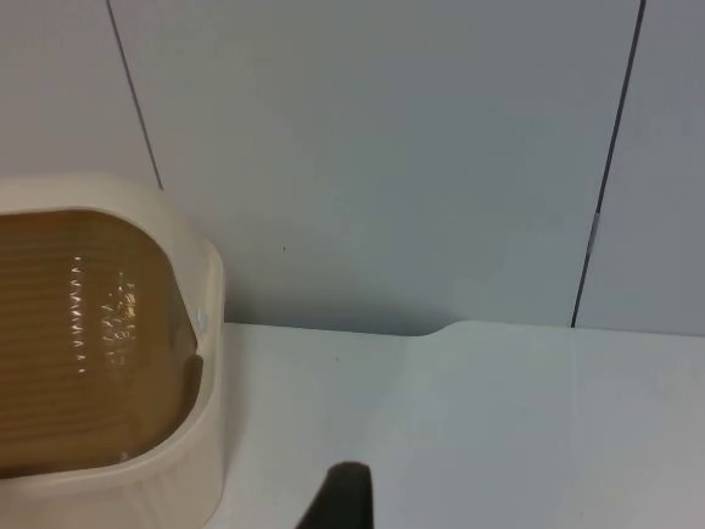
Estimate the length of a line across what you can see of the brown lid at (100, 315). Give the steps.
Physical span ≈ 16.4 cm
Endpoints: (100, 213), (100, 465)
Span in the image = 465 - 213 = 252 px
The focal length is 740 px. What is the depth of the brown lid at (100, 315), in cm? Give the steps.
Depth = focal length · physical span / span in the image = 740 · 16.4 / 252 = 48.2 cm
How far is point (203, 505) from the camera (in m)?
0.585
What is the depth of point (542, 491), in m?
0.619
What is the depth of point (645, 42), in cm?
54.6
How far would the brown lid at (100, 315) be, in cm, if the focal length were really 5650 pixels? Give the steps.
Depth = focal length · physical span / span in the image = 5650 · 16.4 / 252 = 367.7 cm
